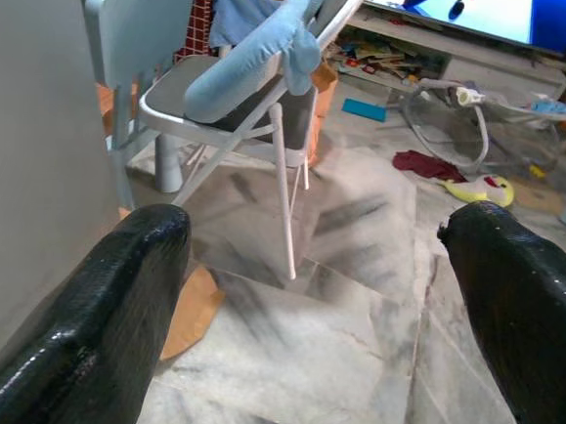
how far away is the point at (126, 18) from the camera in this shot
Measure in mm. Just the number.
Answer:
734
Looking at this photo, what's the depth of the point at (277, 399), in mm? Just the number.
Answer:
854
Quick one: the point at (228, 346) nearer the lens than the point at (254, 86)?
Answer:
No.
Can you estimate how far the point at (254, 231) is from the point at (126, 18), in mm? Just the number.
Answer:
661
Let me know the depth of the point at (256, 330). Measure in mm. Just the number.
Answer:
958
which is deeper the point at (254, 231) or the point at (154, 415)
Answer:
point at (254, 231)
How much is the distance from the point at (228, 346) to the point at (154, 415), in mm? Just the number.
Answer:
202
